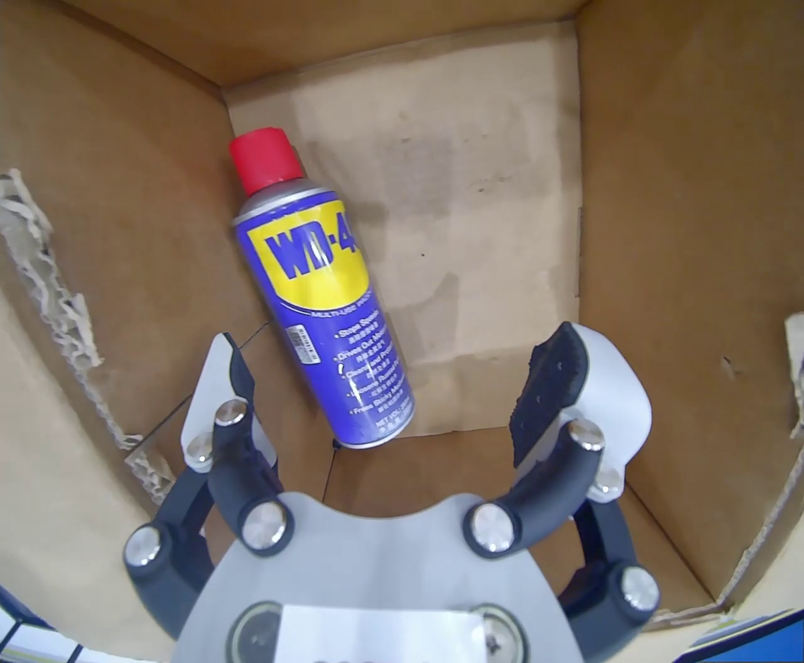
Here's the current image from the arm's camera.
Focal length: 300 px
[request] I'm wondering whether the red cap is less wide than 2 cm. Return a boolean.
[reply] False
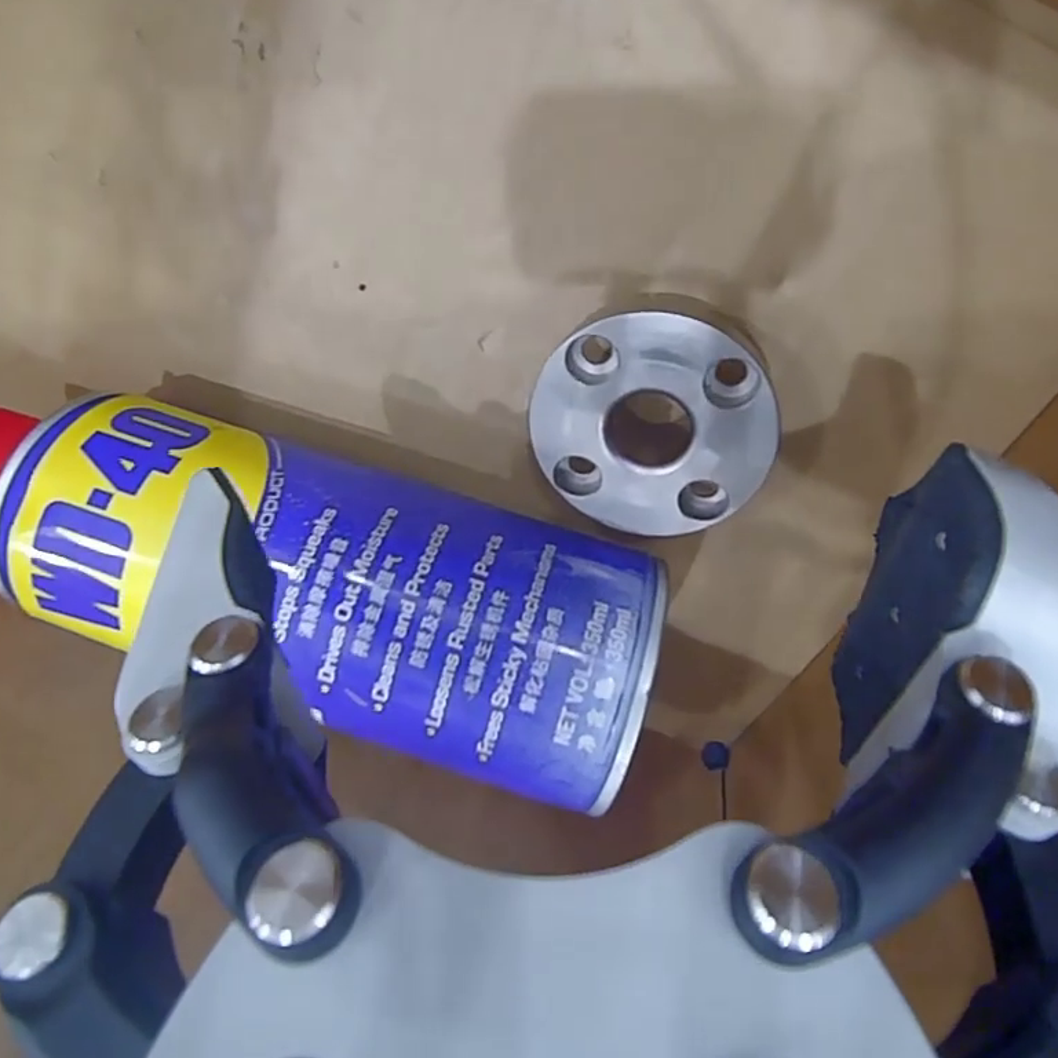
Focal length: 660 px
[request] I'm wondering whether the round steel flange at pixel [655, 413] is less wide than 10 cm. Return a boolean.
[reply] True
